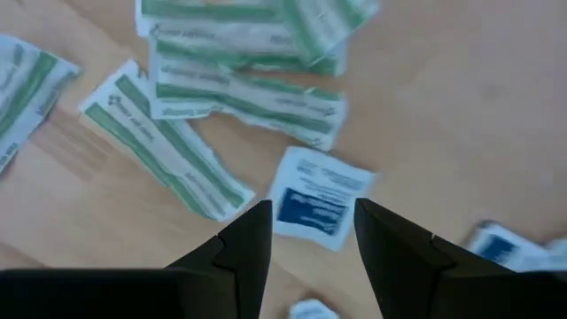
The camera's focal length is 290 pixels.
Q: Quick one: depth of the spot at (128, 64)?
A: 5.1 inches
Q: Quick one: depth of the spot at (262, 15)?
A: 4.7 inches
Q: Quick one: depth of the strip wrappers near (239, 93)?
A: 5.2 inches
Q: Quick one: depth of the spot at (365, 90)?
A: 5.3 inches
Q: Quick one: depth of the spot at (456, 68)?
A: 5.1 inches
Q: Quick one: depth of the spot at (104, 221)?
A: 6.3 inches
